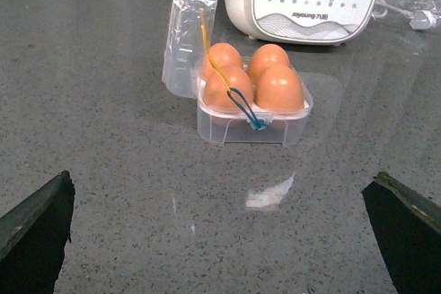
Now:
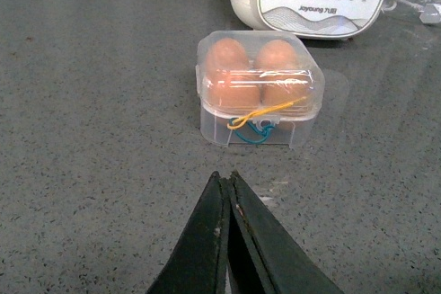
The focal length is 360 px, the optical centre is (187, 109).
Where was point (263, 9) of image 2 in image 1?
[257, 16]
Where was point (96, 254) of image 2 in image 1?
[97, 246]
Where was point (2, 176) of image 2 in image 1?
[6, 174]
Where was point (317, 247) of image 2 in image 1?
[309, 238]
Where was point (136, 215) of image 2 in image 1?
[135, 209]
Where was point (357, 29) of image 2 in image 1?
[349, 34]
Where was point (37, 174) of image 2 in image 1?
[39, 172]
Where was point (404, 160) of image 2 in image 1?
[393, 157]
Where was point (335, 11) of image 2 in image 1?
[326, 17]
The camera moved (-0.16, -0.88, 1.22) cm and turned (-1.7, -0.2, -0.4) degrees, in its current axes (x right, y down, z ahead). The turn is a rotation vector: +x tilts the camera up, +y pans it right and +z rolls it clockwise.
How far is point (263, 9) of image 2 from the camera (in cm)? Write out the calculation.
Match in image 1: (257, 16)
Lens distortion: small
Corrected for the turn = (257, 16) rotated by (1.7, 0.2, 0.4) degrees = (260, 5)
Shift in y = 5 − 9 = -4 px, too small to triangulate
Estimated depth ≈ 45.3 cm
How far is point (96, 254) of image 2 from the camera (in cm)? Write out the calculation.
Match in image 1: (97, 246)
Lens distortion: small
Corrected for the turn = (97, 246) rotated by (1.7, 0.2, 0.4) degrees = (98, 233)
Shift in y = 233 − 254 = -21 px
Pixels from centre = 233 − 109 = 124 px
Depth = (focal length × move down − pixels from centre × move ahead) / shift = (360 × (-0.88) − 124 × 1.22) / (-21) = (-316.8 − 151.28) / (-21) = -468.08 / (-21) = 22.3 cm
